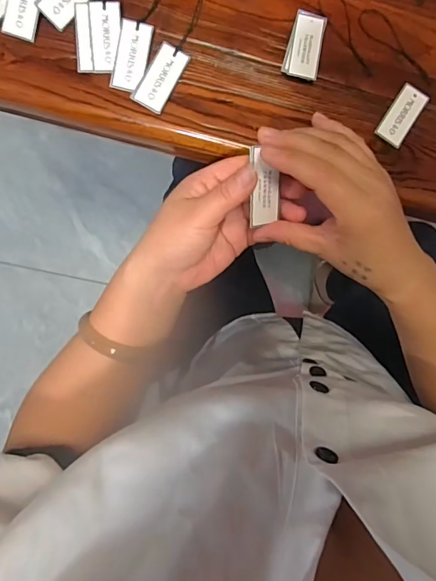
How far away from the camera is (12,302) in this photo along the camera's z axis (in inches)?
41.82

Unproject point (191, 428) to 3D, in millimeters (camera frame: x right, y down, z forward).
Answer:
(-14, 77, 260)

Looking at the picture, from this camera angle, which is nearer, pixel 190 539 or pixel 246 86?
pixel 190 539

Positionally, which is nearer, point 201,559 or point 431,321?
point 201,559

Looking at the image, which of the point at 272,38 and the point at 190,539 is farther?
the point at 272,38

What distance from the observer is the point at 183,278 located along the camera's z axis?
1.082 feet

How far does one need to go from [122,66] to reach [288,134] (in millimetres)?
169

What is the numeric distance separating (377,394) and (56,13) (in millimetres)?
387

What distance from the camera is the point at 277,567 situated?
0.199m

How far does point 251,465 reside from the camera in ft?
0.794

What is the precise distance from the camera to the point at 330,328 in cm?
49.0

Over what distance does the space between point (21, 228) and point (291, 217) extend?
924 mm

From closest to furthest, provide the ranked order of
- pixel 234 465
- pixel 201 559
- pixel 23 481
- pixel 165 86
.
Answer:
pixel 201 559, pixel 234 465, pixel 23 481, pixel 165 86

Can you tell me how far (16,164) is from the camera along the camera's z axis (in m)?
1.070

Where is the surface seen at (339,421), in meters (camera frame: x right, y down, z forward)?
(0.073, 0.076, 0.263)

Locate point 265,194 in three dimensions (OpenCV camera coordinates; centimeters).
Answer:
(3.5, -6.9, 30.5)

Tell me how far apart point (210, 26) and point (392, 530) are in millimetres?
382

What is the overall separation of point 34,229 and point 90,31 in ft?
2.610

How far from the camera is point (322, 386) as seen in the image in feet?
0.941

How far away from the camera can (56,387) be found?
0.350m

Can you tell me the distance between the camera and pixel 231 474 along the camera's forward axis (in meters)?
0.238

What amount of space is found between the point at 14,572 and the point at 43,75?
0.338 m

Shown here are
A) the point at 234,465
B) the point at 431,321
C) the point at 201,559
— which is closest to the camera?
the point at 201,559
